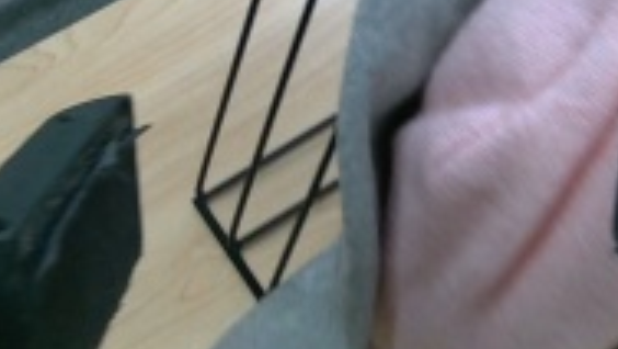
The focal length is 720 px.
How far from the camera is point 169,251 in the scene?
318 mm

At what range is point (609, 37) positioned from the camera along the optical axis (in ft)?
0.434

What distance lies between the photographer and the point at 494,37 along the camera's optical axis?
0.149 meters

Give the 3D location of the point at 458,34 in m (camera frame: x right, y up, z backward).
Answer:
(0.034, 0.032, -0.161)

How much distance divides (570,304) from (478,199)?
28 millimetres

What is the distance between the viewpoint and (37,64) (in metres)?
0.390

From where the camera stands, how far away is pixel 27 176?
0.077 meters

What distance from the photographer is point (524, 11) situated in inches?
5.72

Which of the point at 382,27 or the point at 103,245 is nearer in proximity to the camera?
the point at 103,245

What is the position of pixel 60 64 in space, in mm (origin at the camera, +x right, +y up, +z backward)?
(-137, 61, -388)

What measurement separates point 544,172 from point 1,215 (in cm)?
10.3

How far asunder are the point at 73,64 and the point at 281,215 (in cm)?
15.7

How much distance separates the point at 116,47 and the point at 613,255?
312 mm

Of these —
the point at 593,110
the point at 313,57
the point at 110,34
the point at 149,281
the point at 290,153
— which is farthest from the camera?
the point at 110,34

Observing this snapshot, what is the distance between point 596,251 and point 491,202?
0.86 inches

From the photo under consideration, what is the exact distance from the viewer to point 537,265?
14.7 cm

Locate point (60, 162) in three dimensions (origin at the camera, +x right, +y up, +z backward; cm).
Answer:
(-2.8, 0.1, -7.9)

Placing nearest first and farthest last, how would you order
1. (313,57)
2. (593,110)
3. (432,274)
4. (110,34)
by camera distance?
1. (593,110)
2. (432,274)
3. (313,57)
4. (110,34)

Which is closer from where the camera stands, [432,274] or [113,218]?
[113,218]

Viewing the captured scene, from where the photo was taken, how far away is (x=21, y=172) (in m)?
0.078

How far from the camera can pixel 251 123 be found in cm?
35.2

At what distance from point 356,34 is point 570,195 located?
0.175 feet

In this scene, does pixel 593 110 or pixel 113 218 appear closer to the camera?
pixel 113 218
